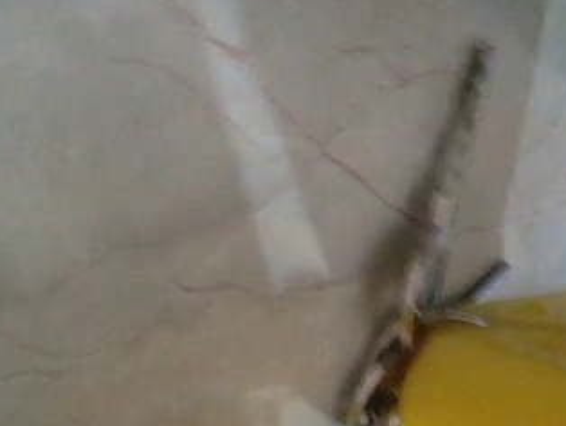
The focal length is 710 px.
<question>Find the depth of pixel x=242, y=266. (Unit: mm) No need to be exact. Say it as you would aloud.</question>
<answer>seventy-four millimetres</answer>
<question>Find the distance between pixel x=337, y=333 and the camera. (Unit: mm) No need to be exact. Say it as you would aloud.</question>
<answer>eighty-seven millimetres</answer>
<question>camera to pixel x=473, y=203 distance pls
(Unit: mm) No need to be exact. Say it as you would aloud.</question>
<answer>one hundred one millimetres</answer>
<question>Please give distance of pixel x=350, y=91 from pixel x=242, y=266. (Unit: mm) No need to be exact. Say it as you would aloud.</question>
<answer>twenty-two millimetres</answer>
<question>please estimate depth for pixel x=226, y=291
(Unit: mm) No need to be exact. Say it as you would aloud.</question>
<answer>seventy-three millimetres</answer>
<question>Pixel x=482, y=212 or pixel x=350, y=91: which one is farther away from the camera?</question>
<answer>pixel x=482, y=212</answer>
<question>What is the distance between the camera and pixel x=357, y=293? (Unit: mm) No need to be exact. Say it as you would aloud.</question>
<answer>eighty-eight millimetres</answer>
